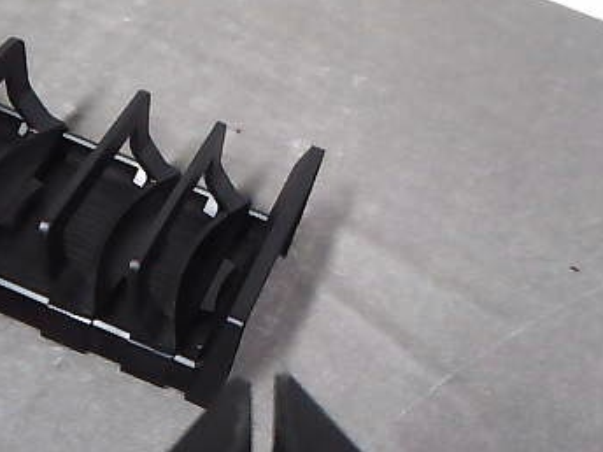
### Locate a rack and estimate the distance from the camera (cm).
x=16, y=191, 40 cm

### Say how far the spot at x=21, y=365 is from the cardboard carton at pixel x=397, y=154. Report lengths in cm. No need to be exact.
not in the image

